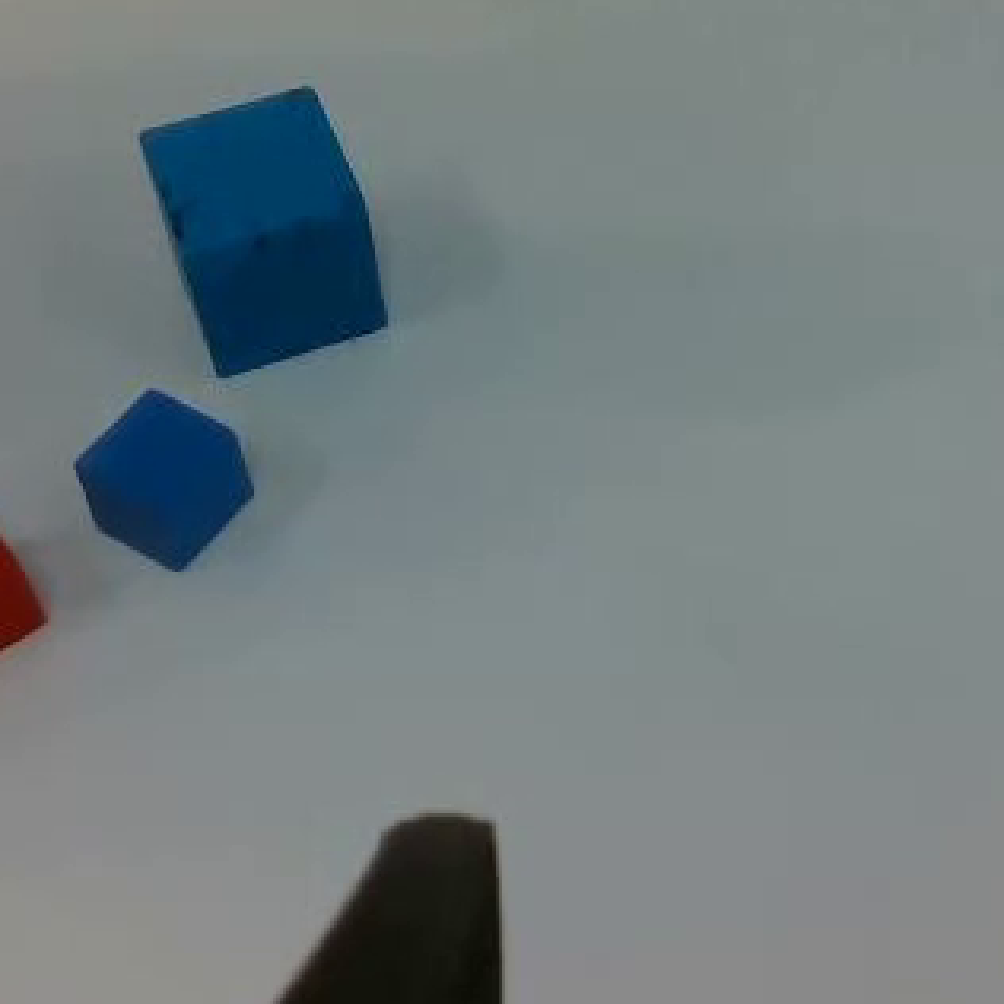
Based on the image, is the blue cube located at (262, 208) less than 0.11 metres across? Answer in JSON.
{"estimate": true}
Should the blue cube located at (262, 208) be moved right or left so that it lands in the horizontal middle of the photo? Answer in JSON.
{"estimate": "right"}
